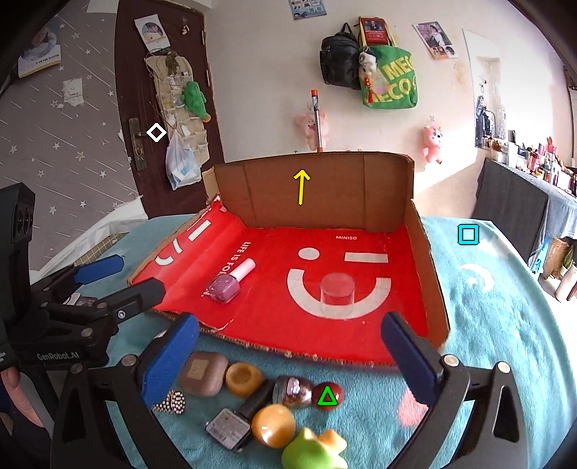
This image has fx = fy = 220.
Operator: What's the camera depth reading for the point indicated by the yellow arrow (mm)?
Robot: It's 351 millimeters away.
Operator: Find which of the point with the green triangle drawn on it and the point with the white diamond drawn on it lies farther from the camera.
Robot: The point with the white diamond drawn on it is the more distant one.
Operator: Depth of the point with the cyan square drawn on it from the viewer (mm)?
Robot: Roughly 329 millimeters.
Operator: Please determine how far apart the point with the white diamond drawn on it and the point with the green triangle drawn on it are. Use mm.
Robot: approx 1209 millimeters
